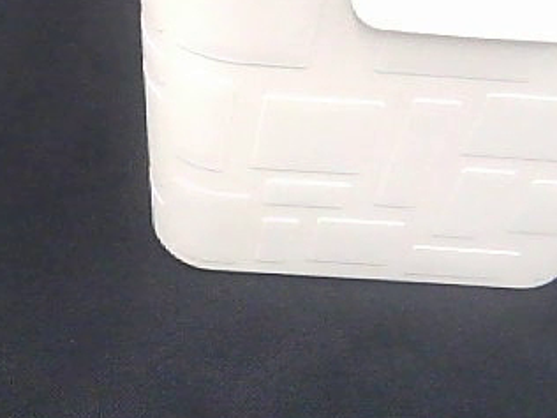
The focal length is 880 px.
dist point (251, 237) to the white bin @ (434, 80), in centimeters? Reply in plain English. Straight line: 11.5 centimetres.
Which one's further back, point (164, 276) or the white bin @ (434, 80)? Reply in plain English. That's point (164, 276).
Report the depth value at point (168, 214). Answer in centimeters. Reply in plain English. It's about 40.6 centimetres away.
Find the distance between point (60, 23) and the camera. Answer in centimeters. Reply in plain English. Somewhere near 52.1 centimetres.
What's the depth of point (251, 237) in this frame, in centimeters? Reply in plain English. It's 40.1 centimetres away.
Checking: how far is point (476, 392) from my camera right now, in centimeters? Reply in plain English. I'd say 40.0 centimetres.
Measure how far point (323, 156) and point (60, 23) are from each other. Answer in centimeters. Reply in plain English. Somewhere around 23.5 centimetres.
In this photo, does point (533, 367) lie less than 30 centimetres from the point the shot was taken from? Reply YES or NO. NO.
